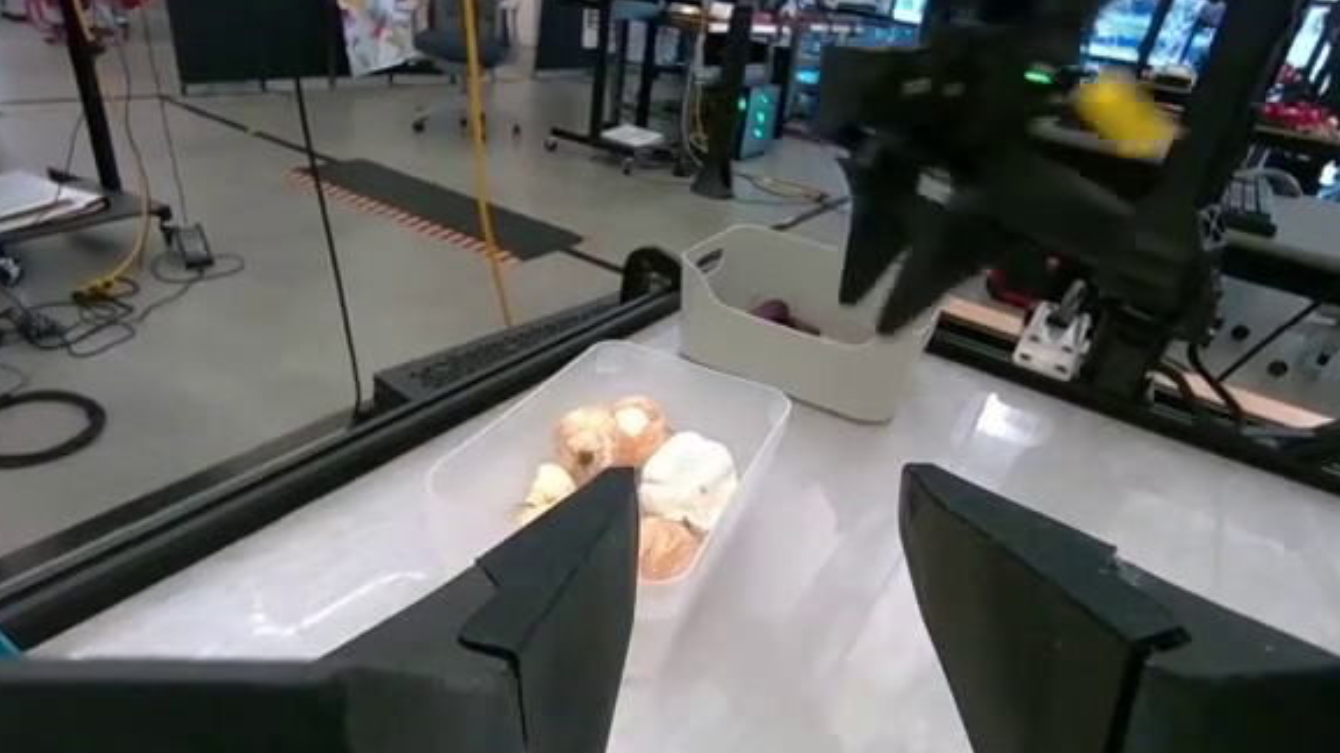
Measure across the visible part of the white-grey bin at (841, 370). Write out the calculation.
Real size ~ 18.2 cm
Edges: (684, 274), (915, 361)
Size in the image = sqrt((915 - 684)**2 + (361 - 274)**2) = 247 px
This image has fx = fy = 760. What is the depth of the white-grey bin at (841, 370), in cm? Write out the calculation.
Distance from the camera = focal length * real size / size in the image = 760 * 18.2 / 247 = 56.0 cm
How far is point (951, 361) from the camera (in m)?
0.69
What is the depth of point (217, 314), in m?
2.31
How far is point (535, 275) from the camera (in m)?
2.90
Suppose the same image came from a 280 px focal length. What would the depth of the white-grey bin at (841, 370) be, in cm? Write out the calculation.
Distance from the camera = focal length * real size / size in the image = 280 * 18.2 / 247 = 20.6 cm
